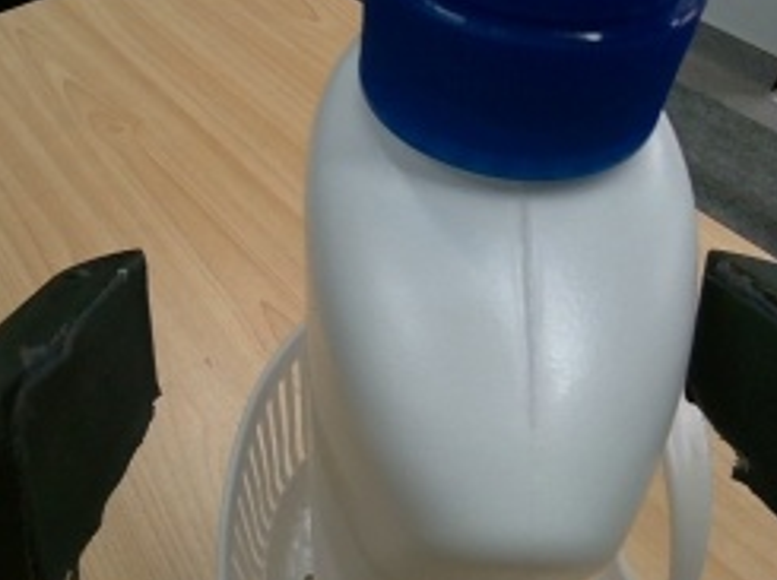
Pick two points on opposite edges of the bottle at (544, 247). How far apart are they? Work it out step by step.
True size: about 3.8 cm
Edge pixels: (309, 247), (696, 247)
Size in the image = 696 - 309 = 387 px
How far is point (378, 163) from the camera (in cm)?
6.6
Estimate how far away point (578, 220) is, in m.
0.06
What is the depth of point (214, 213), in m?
0.36
